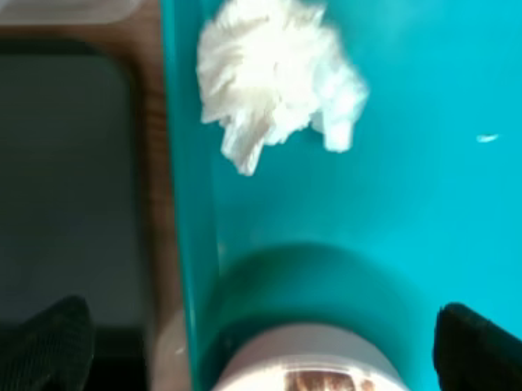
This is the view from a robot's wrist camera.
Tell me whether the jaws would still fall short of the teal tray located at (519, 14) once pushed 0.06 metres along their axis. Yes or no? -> yes
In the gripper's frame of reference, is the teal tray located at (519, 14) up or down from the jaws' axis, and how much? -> 0.043 metres up
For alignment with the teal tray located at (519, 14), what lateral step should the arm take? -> 0.112 metres right
